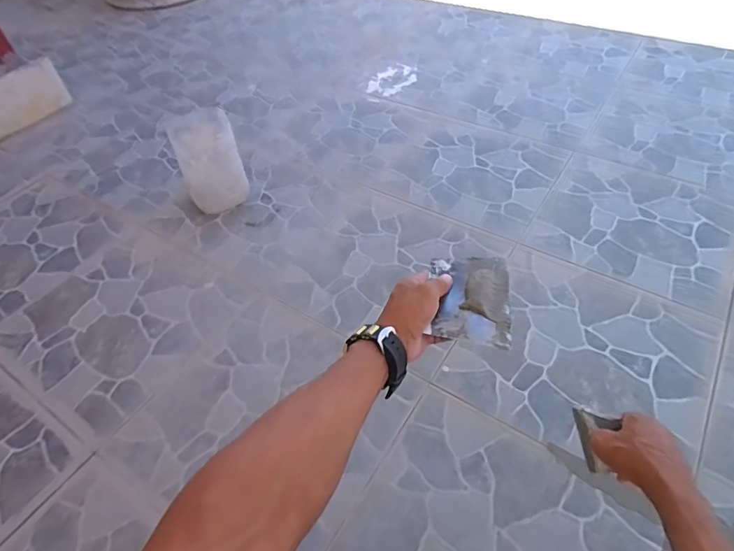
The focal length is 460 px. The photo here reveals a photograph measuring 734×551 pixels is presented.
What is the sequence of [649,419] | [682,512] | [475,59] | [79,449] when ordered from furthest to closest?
[475,59] > [79,449] > [649,419] > [682,512]

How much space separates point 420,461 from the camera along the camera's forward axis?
73.4 cm

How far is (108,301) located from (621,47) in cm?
175.4

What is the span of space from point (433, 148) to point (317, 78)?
0.554 meters

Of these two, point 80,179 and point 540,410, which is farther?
point 80,179

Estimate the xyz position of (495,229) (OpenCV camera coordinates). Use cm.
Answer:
(29.4, -10.8, 106.9)

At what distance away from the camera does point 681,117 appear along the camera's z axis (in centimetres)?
130.3

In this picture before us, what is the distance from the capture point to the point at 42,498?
28.07 inches

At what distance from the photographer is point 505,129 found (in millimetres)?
1316

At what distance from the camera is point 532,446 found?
0.739 metres

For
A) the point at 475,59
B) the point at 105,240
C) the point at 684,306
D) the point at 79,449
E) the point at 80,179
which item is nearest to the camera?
the point at 79,449

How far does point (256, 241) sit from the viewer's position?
3.508 ft

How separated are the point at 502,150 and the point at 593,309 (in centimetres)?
53.6

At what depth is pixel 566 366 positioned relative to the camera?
0.824 meters

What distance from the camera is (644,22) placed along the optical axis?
2015 millimetres

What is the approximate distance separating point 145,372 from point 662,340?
0.946m

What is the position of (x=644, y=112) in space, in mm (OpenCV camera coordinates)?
(785, -461, 1319)

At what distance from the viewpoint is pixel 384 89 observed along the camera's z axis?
4.917 feet

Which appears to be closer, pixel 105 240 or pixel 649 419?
pixel 649 419

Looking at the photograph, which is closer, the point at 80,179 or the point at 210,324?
the point at 210,324

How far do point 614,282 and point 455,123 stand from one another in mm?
660

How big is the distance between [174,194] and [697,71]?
161.3cm

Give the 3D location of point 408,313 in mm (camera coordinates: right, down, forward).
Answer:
(43, 39, 482)
